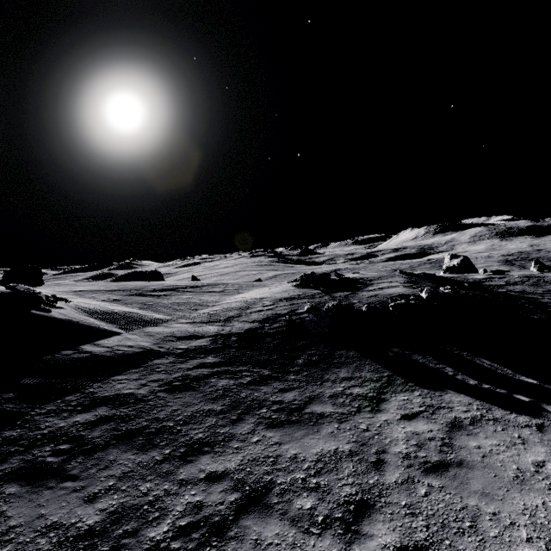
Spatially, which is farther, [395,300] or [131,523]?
[395,300]

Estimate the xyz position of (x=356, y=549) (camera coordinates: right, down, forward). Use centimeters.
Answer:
(144, 486, 488)

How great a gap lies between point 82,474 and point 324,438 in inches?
236

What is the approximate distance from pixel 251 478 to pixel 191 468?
1532 mm

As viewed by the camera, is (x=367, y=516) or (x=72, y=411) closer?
(x=367, y=516)

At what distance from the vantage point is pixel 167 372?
11422mm

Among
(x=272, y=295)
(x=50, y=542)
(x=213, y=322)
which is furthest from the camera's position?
(x=272, y=295)

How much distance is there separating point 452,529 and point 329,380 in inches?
229

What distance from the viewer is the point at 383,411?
8734mm

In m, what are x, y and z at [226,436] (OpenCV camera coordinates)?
(-1.39, 4.59, 7.87)

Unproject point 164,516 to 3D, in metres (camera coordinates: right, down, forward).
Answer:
(-2.27, 4.90, 5.61)

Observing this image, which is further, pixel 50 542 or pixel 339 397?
pixel 339 397

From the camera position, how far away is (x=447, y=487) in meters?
5.96

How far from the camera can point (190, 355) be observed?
13328mm

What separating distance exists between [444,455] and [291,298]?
578 inches

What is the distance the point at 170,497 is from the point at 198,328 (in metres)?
11.3

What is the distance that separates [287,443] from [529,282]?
26.5 m

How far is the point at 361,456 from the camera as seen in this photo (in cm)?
697

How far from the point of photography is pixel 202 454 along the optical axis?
23.6 ft

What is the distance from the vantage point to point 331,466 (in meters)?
6.71

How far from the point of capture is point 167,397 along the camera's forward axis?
955cm

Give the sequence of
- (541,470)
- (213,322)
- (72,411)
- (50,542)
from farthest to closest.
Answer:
(213,322) → (72,411) → (541,470) → (50,542)

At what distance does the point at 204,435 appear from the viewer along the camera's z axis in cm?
787
